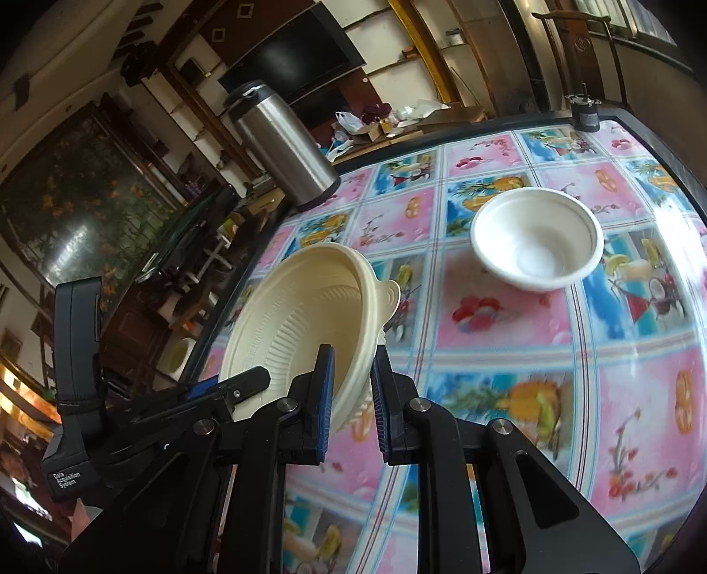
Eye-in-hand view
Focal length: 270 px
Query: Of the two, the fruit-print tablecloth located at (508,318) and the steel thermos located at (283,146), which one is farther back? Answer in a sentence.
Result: The steel thermos is the farther one.
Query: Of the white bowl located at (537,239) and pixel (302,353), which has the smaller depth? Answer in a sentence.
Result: I'd say pixel (302,353).
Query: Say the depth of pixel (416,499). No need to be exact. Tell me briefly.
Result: Looks like 156mm.
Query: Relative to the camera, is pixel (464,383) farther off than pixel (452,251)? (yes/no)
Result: no
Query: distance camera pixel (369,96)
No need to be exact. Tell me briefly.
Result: Close to 1836mm.
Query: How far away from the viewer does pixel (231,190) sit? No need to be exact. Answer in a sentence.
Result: I'd estimate 1780mm.
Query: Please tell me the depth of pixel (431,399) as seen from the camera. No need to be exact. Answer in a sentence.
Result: I'd estimate 204mm.
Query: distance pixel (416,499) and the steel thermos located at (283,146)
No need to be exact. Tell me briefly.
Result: About 570mm.
